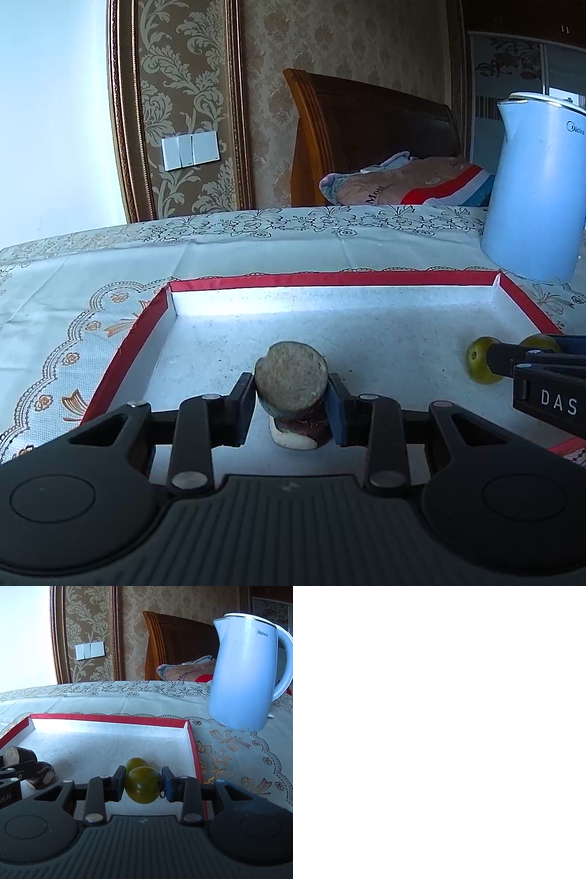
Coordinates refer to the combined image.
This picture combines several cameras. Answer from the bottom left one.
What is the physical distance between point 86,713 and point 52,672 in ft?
2.03

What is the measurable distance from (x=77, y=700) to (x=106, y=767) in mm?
278

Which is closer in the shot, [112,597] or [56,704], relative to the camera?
[56,704]

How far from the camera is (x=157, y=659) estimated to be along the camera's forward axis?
1071mm

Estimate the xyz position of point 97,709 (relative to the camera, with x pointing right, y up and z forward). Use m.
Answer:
(-0.115, 0.054, 0.381)

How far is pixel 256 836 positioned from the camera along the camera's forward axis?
40 mm

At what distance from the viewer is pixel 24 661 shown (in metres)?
0.67

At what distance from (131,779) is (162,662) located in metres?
1.12

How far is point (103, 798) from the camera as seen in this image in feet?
0.24

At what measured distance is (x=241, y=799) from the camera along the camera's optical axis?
0.07m

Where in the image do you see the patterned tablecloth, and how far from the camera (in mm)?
[250, 762], 224 mm

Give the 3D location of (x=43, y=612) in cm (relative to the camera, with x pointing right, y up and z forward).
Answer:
(-53.5, 61.7, 58.0)

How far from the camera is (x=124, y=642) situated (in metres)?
1.01

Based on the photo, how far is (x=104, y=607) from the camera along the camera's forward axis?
0.76 m

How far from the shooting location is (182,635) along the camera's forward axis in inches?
46.40

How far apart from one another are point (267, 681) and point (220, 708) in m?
0.12

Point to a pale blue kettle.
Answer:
(243, 676)

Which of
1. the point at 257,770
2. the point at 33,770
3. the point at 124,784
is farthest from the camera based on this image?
the point at 257,770

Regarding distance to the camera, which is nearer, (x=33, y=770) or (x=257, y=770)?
(x=33, y=770)

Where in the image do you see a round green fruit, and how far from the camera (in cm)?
(141, 785), 11.9 cm
